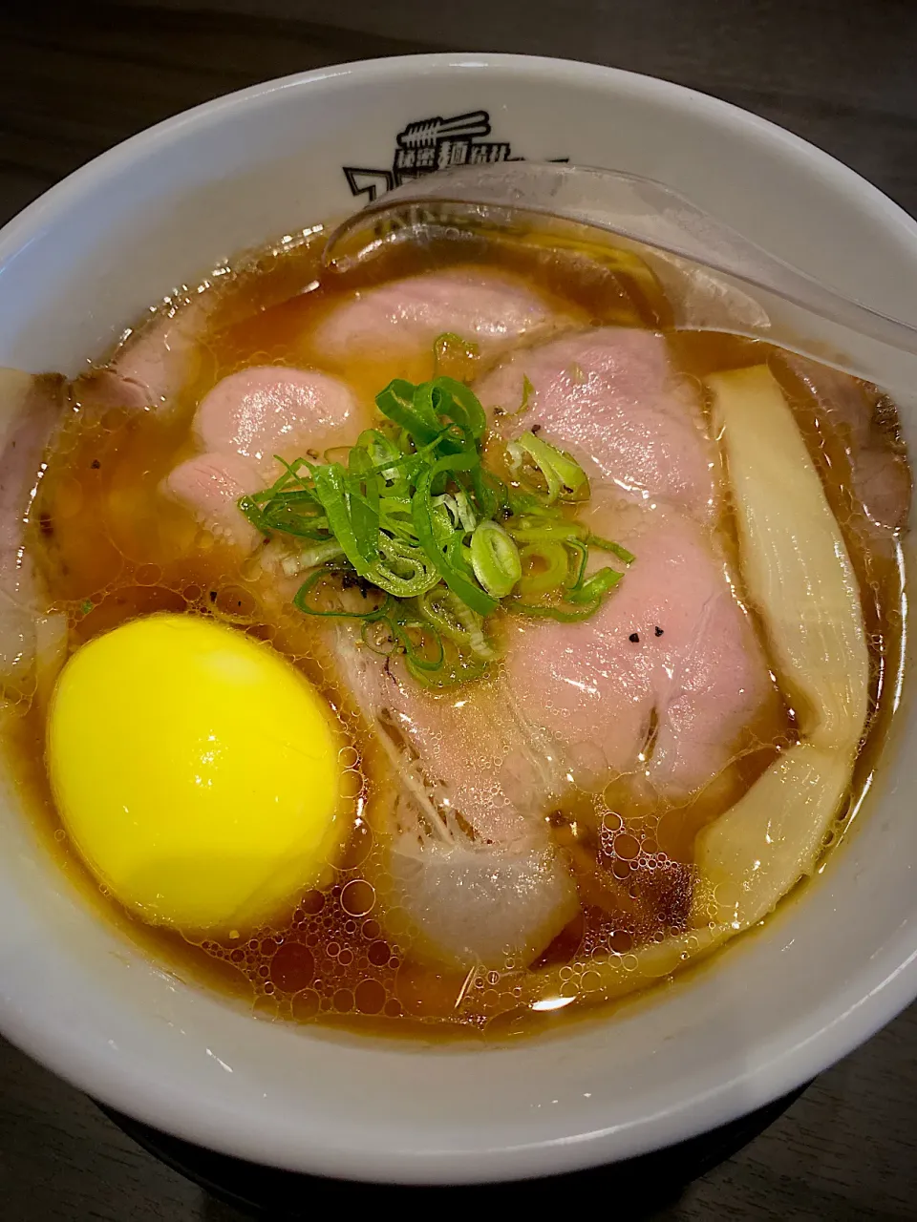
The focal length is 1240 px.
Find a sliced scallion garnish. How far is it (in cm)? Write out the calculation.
Location: (437, 533)
Opposite edges: (243, 500), (628, 562)
Size in the image = sqrt((628 - 243)^2 + (562 - 500)^2) = 390 px
True size: about 6.7 cm
Distance from the camera = focal length * true size / size in the image = 1240 * 6.7 / 390 = 21.3 cm
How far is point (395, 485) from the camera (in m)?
0.212
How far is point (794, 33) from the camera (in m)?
0.310
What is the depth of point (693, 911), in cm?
20.1
